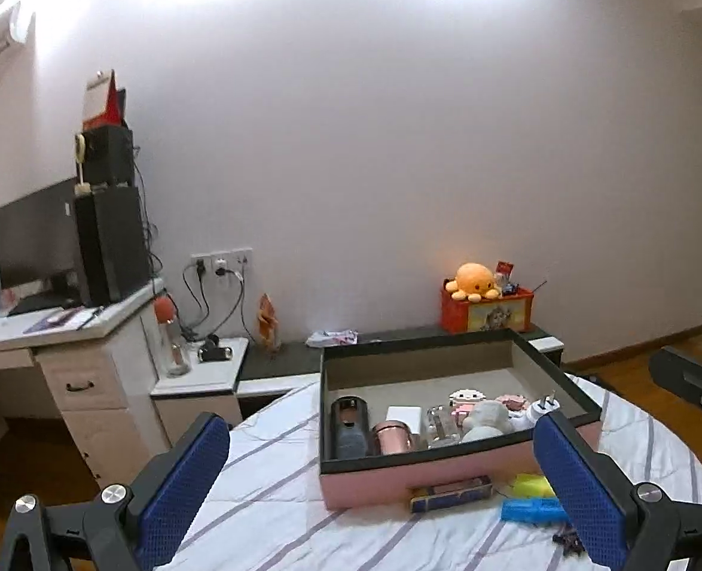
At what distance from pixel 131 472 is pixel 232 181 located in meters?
1.075

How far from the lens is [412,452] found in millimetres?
282

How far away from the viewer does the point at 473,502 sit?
0.276m

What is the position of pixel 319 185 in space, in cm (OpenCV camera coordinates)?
(-11.9, -36.8, 133.1)

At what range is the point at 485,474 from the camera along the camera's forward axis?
28.9 cm

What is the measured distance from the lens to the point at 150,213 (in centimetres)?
126.5

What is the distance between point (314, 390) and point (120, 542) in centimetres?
46.3

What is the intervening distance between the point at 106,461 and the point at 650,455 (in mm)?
1355

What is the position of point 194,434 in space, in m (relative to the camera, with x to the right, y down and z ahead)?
(-0.044, 0.041, 0.091)

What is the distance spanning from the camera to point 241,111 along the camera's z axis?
1.223 m

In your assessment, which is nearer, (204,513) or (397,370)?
(204,513)

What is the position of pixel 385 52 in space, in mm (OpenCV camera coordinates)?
(119, -911, 1228)

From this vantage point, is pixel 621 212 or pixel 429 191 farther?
pixel 621 212

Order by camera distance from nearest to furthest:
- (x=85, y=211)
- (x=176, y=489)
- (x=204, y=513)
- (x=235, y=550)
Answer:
(x=176, y=489), (x=235, y=550), (x=204, y=513), (x=85, y=211)

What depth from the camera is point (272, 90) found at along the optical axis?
1.218 meters

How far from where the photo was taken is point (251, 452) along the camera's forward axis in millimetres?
370

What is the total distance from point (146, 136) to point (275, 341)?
957mm

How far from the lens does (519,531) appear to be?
0.231 m

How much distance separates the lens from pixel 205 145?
1.235 meters

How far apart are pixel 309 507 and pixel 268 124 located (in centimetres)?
127.4

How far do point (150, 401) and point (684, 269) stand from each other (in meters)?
2.942

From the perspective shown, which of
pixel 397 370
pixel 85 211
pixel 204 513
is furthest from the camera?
pixel 85 211

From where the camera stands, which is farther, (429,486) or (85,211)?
(85,211)
